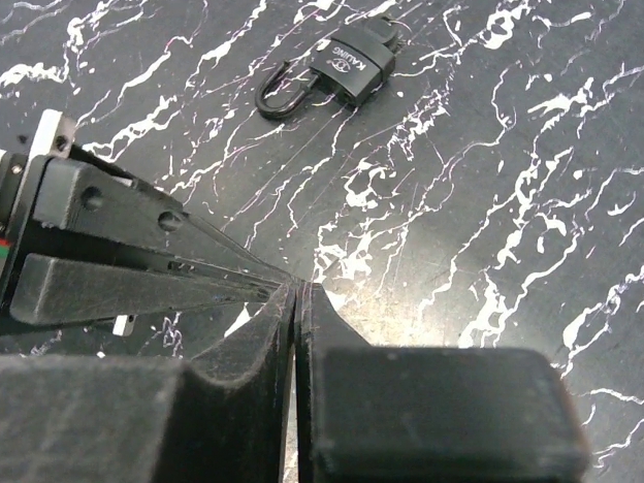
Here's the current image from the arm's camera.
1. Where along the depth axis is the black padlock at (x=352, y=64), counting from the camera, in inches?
around 12.7 inches
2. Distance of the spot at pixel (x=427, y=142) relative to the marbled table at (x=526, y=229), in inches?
around 4.0 inches
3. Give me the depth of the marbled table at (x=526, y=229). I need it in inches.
around 12.1 inches
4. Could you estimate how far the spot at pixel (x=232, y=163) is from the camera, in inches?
around 13.2 inches
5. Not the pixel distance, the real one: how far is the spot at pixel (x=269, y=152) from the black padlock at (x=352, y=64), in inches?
around 3.8 inches
